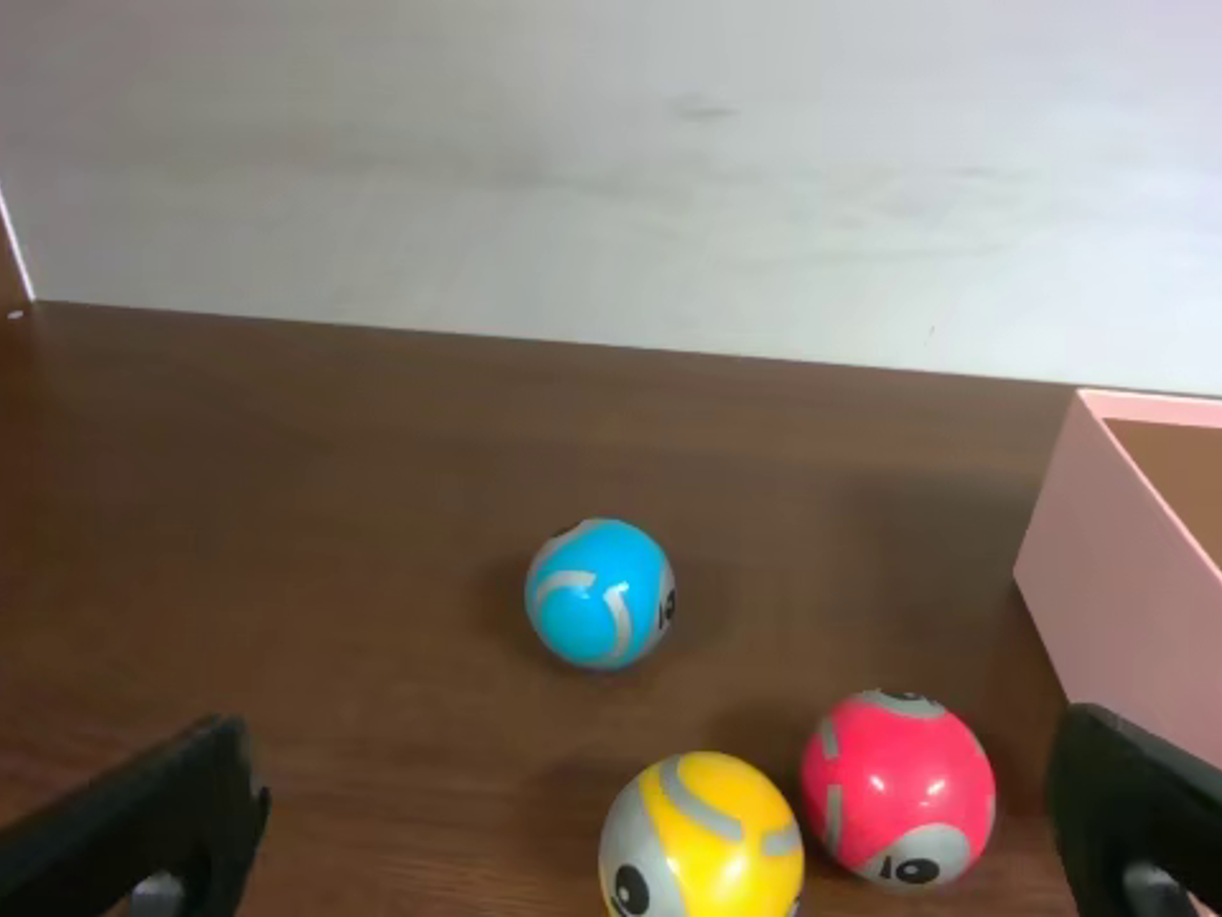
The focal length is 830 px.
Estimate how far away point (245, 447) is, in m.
0.489
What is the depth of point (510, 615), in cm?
37.2
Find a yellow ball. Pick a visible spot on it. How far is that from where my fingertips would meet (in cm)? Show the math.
Where the fingertips would meet: at (652, 754), depth ≈ 9.5 cm
Yellow ball: at (701, 831), depth ≈ 22.3 cm
Forward = object depth - fingertip depth = 22.3 - 9.5 = 12.8 cm
Right of the fingertips ≈ 1.2 cm
Down from the fingertips ≈ 6.6 cm
Straight-line distance = √(forward² + right² + down²) = √(12.8² + 1.2² + 6.6²) = 14.5 cm
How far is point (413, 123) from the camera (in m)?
0.582
